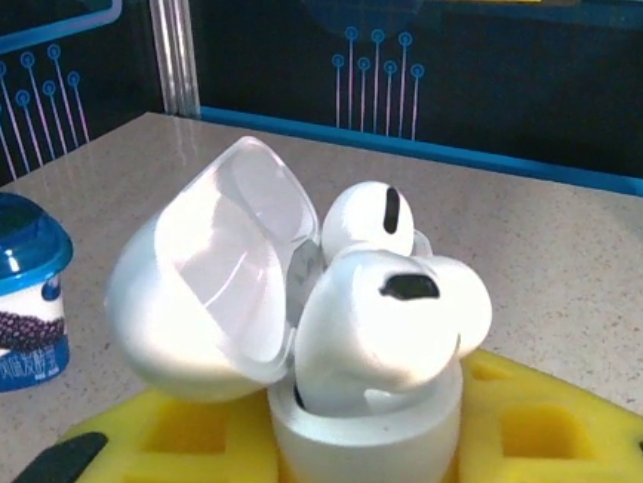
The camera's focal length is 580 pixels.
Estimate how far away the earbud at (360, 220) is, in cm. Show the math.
Actual span ≈ 1.5 cm
Edges: (323, 225), (412, 215)
Span in the image = sqrt((412 - 323)^2 + (225 - 215)^2) = 90 px
Depth = focal length * actual span / span in the image = 580 * 1.5 / 90 = 9.7 cm
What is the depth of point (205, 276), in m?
0.060
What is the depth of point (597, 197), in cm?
62.7
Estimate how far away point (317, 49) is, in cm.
77.8
